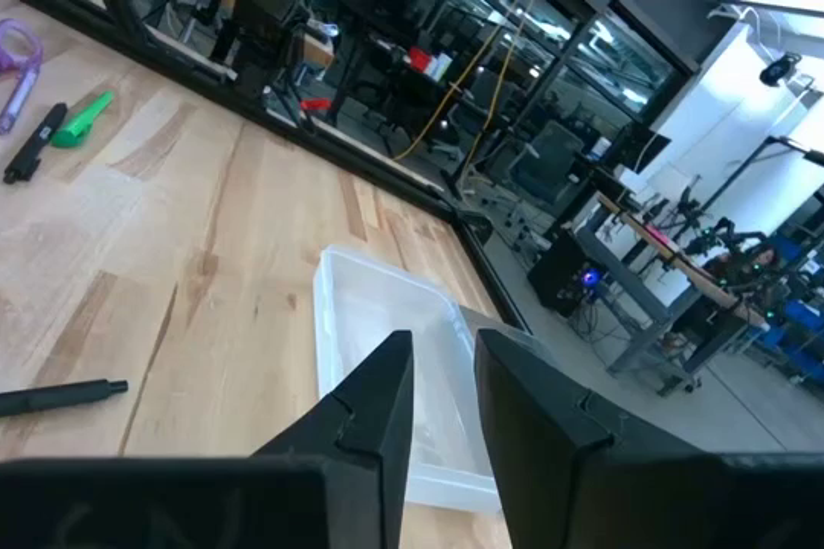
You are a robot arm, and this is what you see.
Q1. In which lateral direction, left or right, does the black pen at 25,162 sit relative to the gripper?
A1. Left.

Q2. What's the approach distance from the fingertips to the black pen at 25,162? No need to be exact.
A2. 23 cm.

